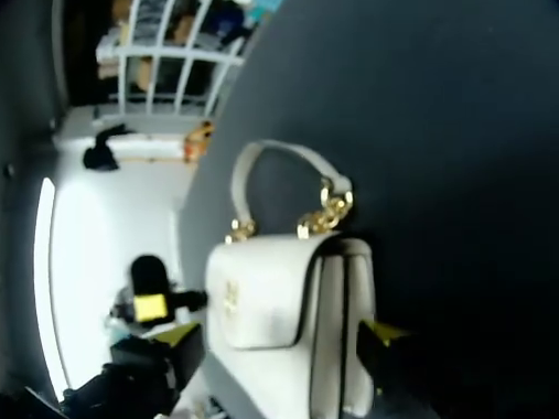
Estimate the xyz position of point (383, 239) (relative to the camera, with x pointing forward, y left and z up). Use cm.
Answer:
(12.6, -6.0, -1.6)

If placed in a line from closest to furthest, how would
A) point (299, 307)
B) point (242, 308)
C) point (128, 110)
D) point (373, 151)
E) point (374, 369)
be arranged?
point (374, 369) < point (299, 307) < point (373, 151) < point (242, 308) < point (128, 110)

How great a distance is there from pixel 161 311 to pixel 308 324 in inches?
7.42

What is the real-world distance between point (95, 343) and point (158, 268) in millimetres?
2647

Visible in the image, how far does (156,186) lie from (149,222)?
512 millimetres

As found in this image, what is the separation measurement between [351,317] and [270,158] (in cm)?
18.1

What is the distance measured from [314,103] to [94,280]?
9.534 feet

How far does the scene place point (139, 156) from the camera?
2855 mm

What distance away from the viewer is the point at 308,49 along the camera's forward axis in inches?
7.31

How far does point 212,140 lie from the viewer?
0.465m

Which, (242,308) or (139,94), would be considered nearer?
(242,308)

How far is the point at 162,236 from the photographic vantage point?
2620mm

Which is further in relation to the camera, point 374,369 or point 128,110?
point 128,110

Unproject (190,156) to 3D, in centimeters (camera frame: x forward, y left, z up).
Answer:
(324.8, 131.2, 81.6)

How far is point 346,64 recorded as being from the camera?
14.7 centimetres

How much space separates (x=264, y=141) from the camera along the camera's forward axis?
0.814ft

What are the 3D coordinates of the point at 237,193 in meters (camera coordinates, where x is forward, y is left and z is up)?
(0.296, 0.053, 0.021)

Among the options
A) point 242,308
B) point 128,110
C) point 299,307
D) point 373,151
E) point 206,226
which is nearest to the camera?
point 299,307

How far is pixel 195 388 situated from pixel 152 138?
11.185 feet

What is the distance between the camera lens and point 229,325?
0.177 m

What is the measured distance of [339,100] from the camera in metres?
0.156

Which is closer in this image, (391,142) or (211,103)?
(391,142)

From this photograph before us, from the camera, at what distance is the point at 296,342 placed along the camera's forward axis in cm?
10.4
